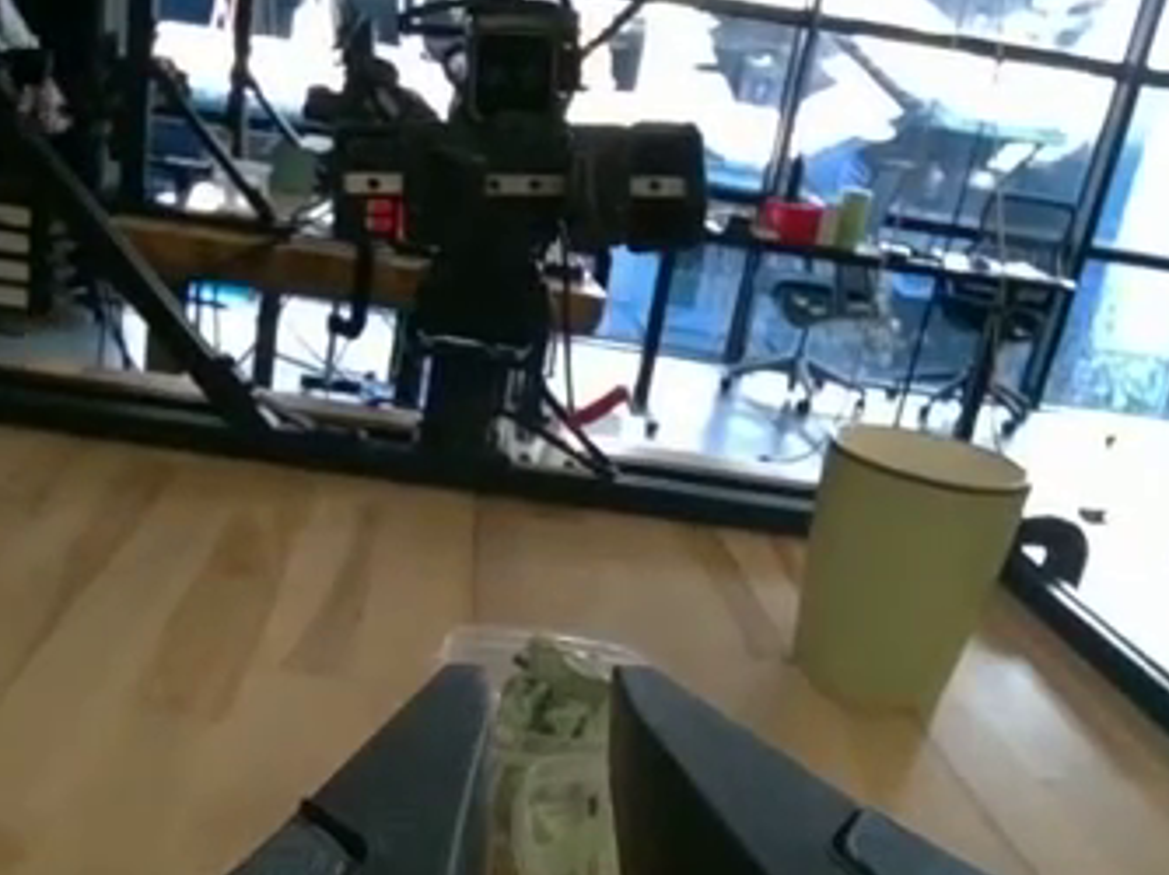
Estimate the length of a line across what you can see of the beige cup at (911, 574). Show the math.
Real span ≈ 8.3 cm
Edge pixels: (808, 549), (988, 594)
Apparent span = √((988 − 808)² + (594 − 549)²) = 186 px
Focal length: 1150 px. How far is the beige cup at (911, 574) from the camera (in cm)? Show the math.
Depth = focal length × real span ÷ apparent span = 1150 × 8.3 ÷ 186 = 51.3 cm
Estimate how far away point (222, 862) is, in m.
0.368
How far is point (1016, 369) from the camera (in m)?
4.354
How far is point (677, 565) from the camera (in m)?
0.687
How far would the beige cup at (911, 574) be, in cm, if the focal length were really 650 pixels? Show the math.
Depth = focal length × real span ÷ apparent span = 650 × 8.3 ÷ 186 = 29.0 cm
